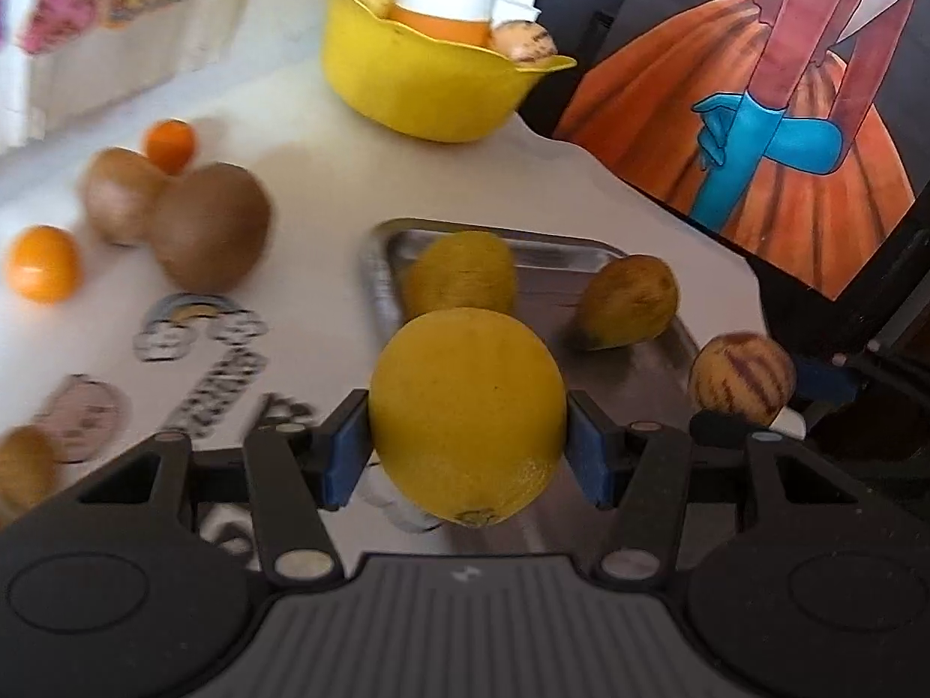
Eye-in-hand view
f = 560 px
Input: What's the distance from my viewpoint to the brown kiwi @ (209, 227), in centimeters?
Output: 21.3cm.
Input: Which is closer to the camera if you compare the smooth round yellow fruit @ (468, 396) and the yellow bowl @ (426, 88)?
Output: The smooth round yellow fruit.
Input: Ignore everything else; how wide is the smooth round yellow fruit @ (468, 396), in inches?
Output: 1.9in.
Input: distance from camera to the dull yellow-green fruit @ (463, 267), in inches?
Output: 9.9in.
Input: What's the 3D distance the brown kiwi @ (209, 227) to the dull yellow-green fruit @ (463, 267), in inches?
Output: 4.5in.
